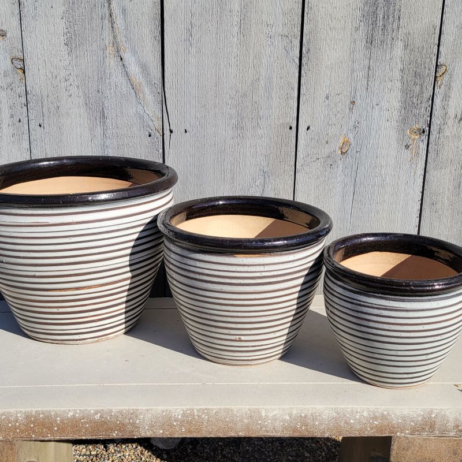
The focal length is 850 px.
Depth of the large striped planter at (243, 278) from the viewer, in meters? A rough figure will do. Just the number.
1.27
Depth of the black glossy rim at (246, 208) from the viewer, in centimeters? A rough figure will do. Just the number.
147
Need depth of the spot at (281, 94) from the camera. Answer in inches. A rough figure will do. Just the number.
61
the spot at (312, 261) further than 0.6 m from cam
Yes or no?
Yes.
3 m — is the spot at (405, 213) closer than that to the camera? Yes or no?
Yes.
